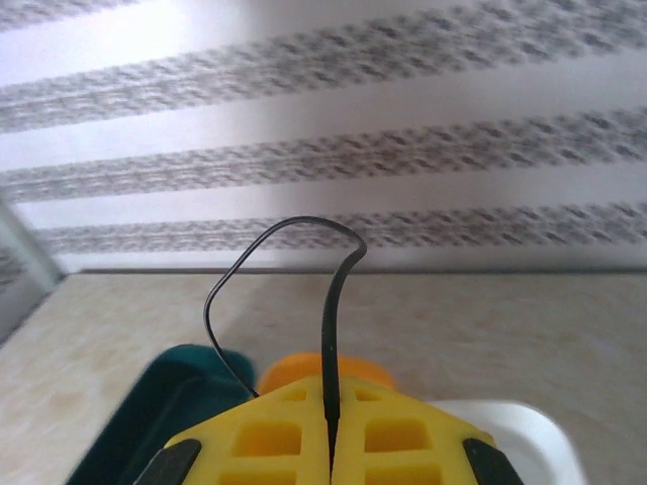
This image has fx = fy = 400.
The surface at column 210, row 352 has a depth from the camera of 537 mm.
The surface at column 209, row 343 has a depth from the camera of 620 mm.
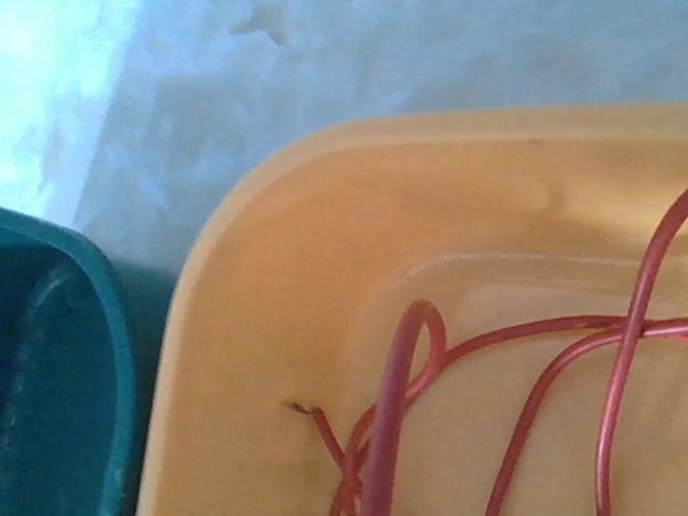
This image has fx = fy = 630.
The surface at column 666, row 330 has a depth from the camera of 132 mm.
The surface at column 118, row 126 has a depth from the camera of 277 mm.
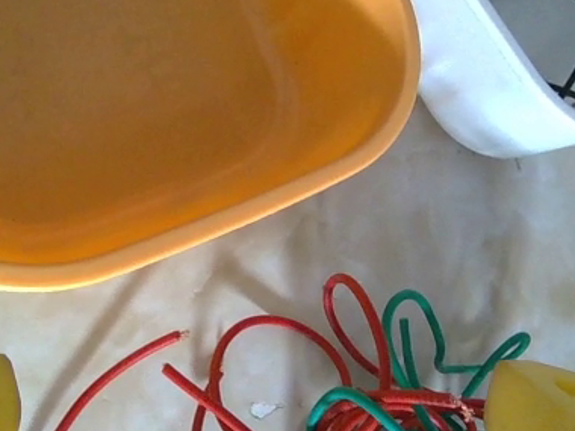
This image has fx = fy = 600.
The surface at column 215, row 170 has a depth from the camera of 214 mm.
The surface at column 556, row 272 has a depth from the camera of 277 mm.
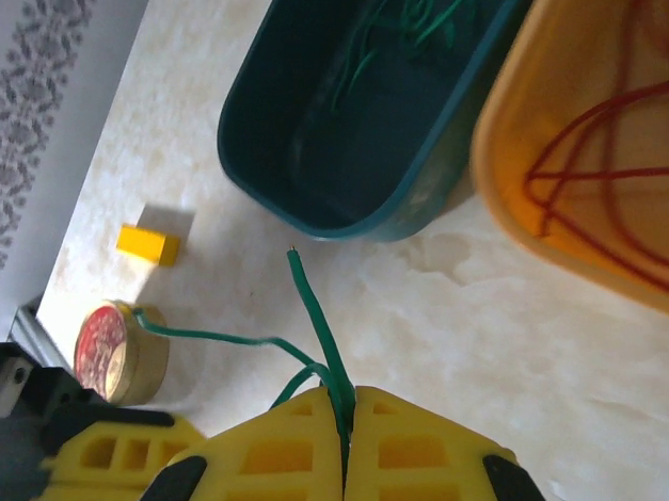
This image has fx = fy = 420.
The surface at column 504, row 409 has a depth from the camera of 209 mm.
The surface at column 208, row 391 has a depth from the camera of 340 mm.
